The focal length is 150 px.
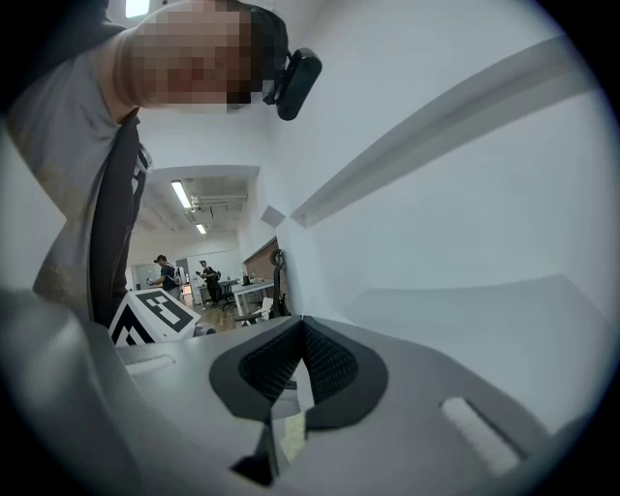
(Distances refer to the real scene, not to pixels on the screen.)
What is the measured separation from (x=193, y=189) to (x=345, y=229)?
154.85 inches

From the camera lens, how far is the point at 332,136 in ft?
2.539

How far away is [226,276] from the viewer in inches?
212.69

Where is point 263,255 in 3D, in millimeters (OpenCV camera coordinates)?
(-1037, 219, 3264)

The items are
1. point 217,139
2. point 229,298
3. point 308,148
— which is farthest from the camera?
point 229,298

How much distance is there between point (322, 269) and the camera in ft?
4.548

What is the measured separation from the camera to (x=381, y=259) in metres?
0.834

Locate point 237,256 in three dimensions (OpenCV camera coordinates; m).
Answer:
(-2.989, 0.440, 5.764)

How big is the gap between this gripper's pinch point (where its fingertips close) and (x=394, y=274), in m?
0.836

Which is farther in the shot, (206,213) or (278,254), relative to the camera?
(206,213)

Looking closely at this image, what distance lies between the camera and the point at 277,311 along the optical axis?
4.363ft

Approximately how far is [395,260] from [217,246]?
6366mm

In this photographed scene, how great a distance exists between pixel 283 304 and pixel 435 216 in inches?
57.40

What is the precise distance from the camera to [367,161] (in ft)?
2.383

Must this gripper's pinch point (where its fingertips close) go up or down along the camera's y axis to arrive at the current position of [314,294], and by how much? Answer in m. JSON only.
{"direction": "down", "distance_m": 0.427}

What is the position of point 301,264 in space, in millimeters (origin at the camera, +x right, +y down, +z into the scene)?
(-72, 187, 1408)

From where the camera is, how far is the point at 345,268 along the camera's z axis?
3.672 ft

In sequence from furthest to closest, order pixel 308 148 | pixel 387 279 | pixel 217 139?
pixel 217 139 → pixel 308 148 → pixel 387 279

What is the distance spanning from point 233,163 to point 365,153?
138.2cm

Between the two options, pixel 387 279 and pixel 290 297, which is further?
pixel 290 297

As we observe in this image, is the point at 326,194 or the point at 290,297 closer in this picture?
the point at 326,194

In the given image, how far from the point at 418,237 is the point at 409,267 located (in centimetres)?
16.8

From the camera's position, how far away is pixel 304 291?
54.01 inches

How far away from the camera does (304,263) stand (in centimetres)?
142.4

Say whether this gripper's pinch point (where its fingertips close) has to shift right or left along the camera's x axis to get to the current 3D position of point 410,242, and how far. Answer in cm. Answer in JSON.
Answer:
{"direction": "right", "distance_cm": 53.0}

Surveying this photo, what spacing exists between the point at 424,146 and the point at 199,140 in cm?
203.2

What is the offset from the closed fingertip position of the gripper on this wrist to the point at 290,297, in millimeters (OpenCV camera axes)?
(-210, 543, 1501)
